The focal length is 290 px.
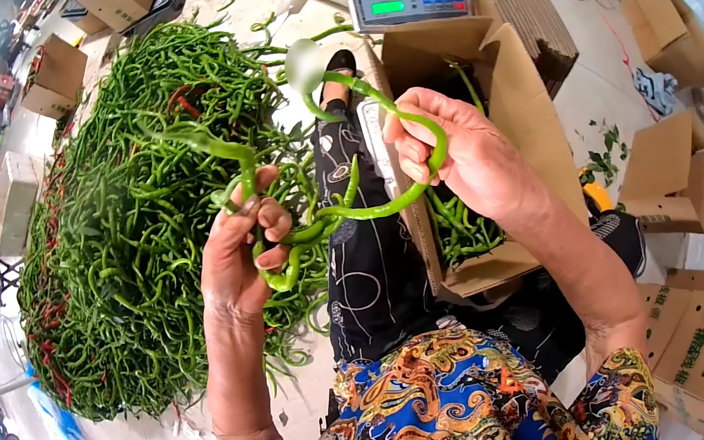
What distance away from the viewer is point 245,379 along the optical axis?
0.888 ft

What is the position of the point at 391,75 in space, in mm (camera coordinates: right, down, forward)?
(70, -260, 476)

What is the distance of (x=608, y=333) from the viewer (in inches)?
7.78

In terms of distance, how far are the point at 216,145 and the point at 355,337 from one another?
0.331 m

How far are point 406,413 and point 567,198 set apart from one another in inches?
13.24

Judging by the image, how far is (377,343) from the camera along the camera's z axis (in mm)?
409

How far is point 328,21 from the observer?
0.746 meters

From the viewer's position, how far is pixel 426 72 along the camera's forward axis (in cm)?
47.0

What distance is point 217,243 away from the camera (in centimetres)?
23.2

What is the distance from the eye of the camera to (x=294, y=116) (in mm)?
753

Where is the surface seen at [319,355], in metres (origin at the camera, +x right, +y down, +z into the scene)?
(-0.088, 0.357, 0.709)

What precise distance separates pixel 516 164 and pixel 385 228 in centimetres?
23.7

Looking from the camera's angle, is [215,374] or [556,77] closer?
[215,374]

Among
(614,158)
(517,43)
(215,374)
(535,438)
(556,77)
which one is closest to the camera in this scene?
(535,438)

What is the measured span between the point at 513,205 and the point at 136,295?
2.412ft

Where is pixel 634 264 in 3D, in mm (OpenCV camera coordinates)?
(399, 59, 263)

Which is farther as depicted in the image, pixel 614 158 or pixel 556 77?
pixel 614 158

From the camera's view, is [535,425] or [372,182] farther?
[372,182]

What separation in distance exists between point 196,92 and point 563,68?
857 mm

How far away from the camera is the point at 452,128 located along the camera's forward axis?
187 millimetres

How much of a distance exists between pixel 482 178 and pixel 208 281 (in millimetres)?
238

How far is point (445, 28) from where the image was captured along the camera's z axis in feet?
1.174

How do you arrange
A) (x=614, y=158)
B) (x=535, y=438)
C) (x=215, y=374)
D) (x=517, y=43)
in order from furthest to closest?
(x=614, y=158) → (x=517, y=43) → (x=215, y=374) → (x=535, y=438)
